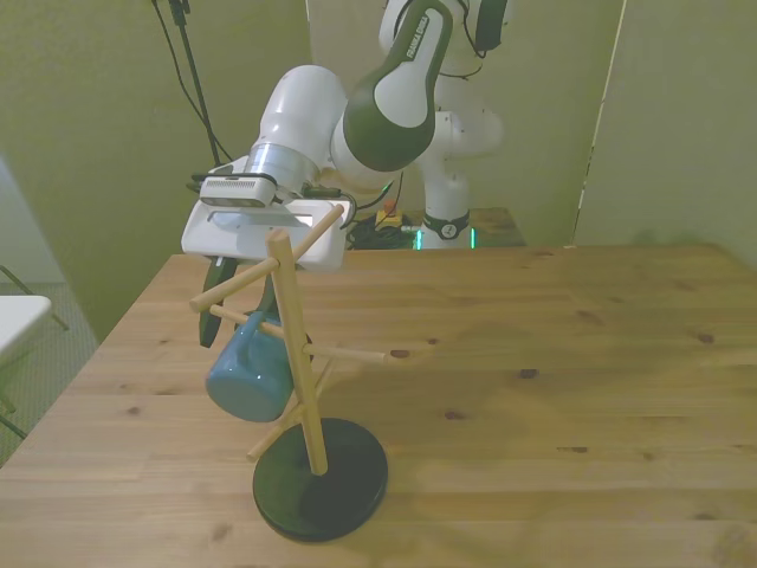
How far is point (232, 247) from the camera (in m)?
0.510
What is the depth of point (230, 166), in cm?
53.4
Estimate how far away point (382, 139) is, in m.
0.507
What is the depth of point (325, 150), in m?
0.562
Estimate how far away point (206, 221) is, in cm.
53.7
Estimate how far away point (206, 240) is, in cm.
52.6
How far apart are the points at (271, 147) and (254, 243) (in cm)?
10.7
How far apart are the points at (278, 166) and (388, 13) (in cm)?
28.7
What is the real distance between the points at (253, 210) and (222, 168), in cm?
6.6
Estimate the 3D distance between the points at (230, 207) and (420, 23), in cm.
33.7
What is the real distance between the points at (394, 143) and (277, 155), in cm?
12.8
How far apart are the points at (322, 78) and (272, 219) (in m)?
0.183
